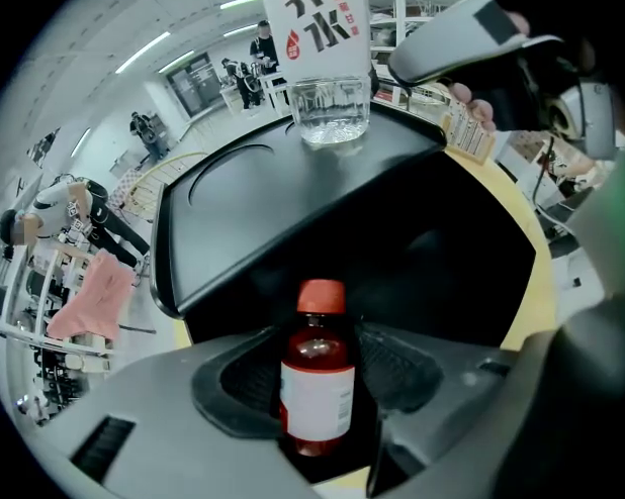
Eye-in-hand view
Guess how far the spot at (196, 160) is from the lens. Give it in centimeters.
204.9 centimeters, roughly.
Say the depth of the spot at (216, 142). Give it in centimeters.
The camera is 217.5 centimeters from the spot at (216, 142).
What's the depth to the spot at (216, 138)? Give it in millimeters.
Roughly 2288 millimeters from the viewpoint.
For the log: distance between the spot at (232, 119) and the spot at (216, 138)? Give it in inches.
roughly 41.7 inches
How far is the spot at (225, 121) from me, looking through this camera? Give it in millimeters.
It's 2798 millimeters away.
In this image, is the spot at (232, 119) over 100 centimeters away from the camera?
yes
